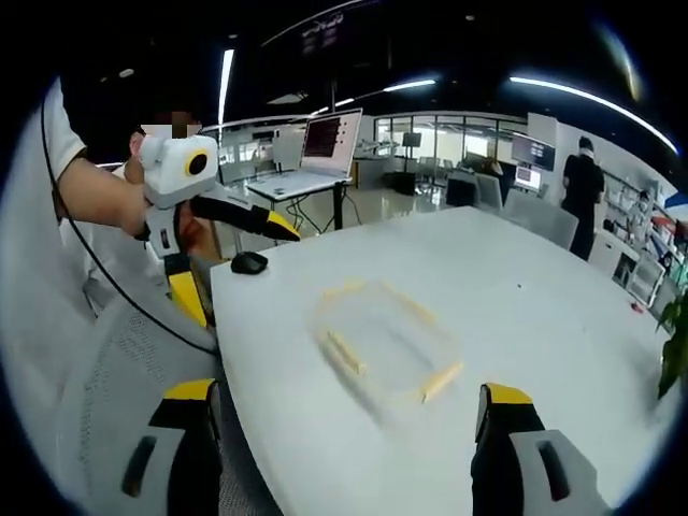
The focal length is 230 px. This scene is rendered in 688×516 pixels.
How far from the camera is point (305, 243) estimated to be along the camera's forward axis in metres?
0.610

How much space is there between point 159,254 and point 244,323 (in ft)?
0.734

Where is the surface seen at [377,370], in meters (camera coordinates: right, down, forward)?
(0.041, 0.123, 0.272)

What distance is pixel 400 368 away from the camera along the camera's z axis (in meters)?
0.273

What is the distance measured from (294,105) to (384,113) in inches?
98.75

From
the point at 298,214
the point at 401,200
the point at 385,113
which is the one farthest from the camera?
the point at 385,113

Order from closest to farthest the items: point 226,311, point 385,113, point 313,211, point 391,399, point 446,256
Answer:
point 391,399
point 226,311
point 446,256
point 313,211
point 385,113

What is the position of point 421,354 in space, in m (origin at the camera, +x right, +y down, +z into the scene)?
(0.106, 0.110, 0.289)

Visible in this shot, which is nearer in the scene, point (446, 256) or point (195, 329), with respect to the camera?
point (195, 329)

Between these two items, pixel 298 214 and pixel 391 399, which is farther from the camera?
pixel 298 214

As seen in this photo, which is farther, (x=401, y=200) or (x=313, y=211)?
(x=401, y=200)

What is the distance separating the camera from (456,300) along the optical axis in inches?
15.22

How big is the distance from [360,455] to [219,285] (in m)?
0.426

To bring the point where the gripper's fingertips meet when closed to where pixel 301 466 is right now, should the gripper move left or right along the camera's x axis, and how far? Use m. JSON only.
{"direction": "left", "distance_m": 0.056}

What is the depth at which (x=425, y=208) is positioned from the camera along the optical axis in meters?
3.701

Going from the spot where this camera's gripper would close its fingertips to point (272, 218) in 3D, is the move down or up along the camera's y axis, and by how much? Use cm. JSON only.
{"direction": "up", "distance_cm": 12.0}

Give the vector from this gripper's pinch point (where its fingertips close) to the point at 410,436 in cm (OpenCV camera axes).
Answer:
(5.8, 11.8, 6.2)

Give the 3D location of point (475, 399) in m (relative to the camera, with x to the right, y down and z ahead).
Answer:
(0.162, 0.155, 0.217)

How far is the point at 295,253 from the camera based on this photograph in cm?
56.1

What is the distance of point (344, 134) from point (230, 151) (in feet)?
18.292

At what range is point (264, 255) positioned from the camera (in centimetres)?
55.5

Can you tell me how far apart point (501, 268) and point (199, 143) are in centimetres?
63.9

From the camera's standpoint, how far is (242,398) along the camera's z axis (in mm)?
229

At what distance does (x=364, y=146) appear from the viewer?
16.162 ft

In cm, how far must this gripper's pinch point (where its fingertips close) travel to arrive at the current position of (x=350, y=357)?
9.1

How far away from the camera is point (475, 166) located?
3508 mm

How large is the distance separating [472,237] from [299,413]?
0.701 m
